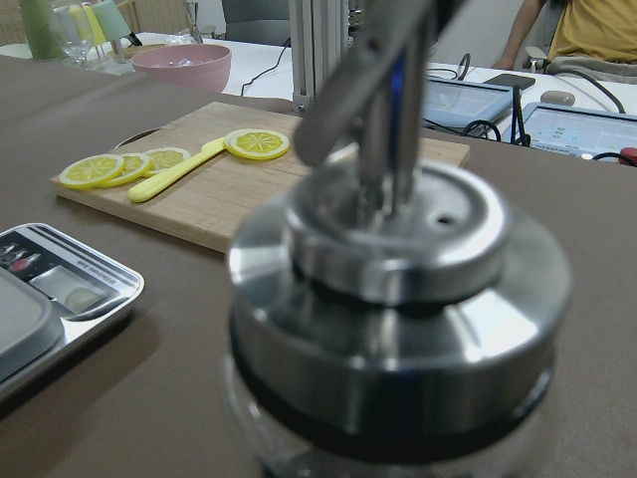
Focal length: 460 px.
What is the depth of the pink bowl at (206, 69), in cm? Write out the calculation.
Actual span ≈ 19.2 cm
Edge pixels: (131, 61), (228, 69)
Span in pixels = √((228 - 131)² + (69 - 61)²) = 97 px
Distance from the camera = focal length · actual span / span in pixels = 460 · 19.2 / 97 = 91.1 cm
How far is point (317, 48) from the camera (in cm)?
52.9
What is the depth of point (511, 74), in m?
1.04
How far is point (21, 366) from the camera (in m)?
0.23
